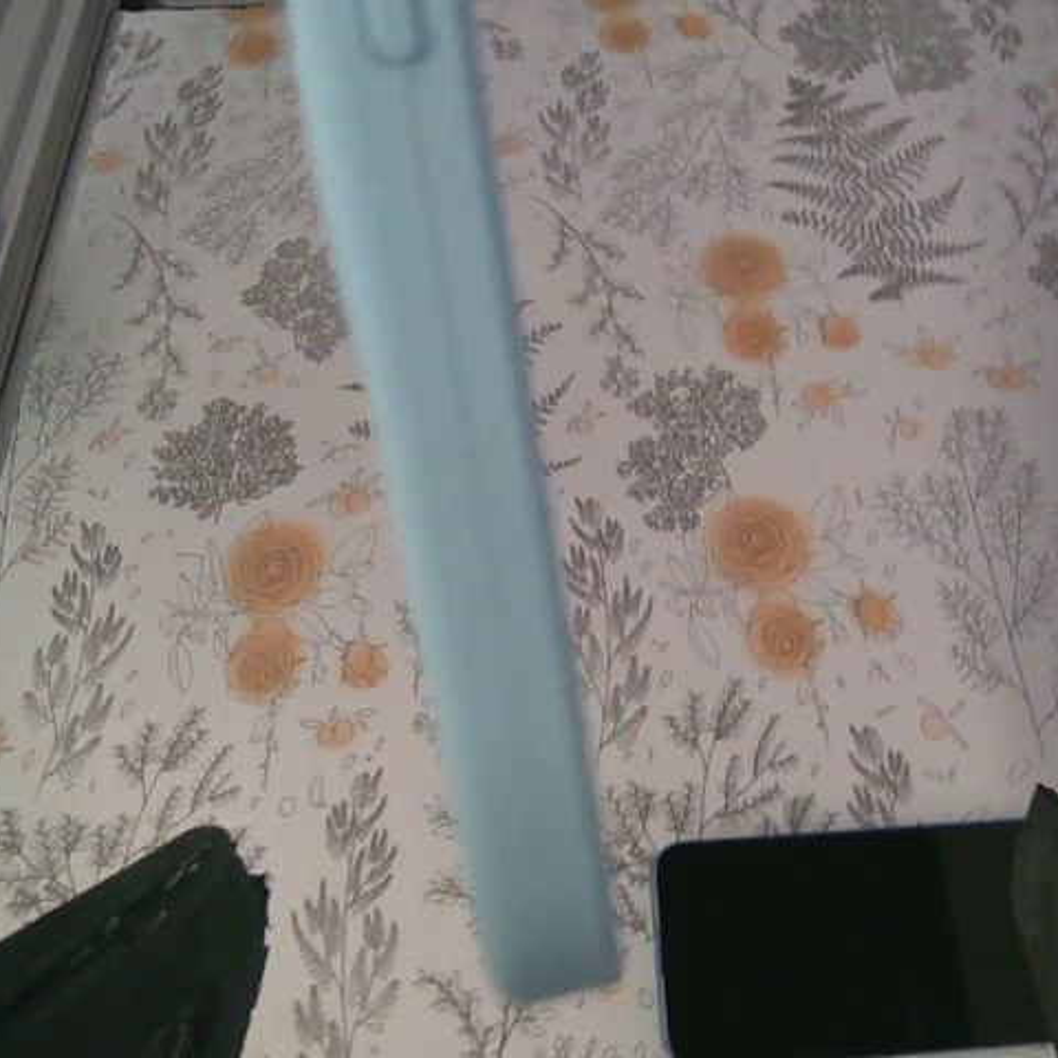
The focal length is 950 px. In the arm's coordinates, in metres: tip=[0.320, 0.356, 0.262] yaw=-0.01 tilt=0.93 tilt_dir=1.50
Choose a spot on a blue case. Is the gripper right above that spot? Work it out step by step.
Blue case: pixel (391, 87)
Where the gripper would land: (610, 987)
Offset right in the image ≈ -0.021 m
Offset up in the image ≈ 0.041 m
Image right, in the arm's axes = (cos(yaw), sin(yaw)) = (cos(-0.01), sin(-0.01)) = (1.000, -0.010)
Image up, in the arm's axes = (-sin(yaw), cos(yaw)) = (0.010, 1.000)
Move = offset right × image right + offset up × image up = -0.021 × (1.000, -0.010) + 0.041 × (0.010, 1.000) = (-0.021, 0.041) m
New position = tip + move = (0.320, 0.356) + (-0.021, 0.041) = (0.299, 0.397) m
Distance to move = √((-0.021)² + 0.041²) = 0.046 m
Lined up (within 0.02 m)? 0.046 ≥ 0.02, so no
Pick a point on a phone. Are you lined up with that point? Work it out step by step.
Phone: pixel (838, 946)
Where the gripper would land: (610, 987)
Offset right in the image ≈ 0.076 m
Offset up in the image ≈ 0.012 m
Image right, in the arm's axes = (cos(yaw), sin(yaw)) = (cos(-0.01), sin(-0.01)) = (1.000, -0.010)
Image up, in the arm's axes = (-sin(yaw), cos(yaw)) = (0.010, 1.000)
Move = offset right × image right + offset up × image up = 0.076 × (1.000, -0.010) + 0.012 × (0.010, 1.000) = (0.076, 0.011) m
New position = tip + move = (0.320, 0.356) + (0.076, 0.011) = (0.396, 0.367) m
Distance to move = √(0.076² + 0.011²) = 0.077 m
Lined up (within 0.02 m)? 0.077 ≥ 0.02, so no
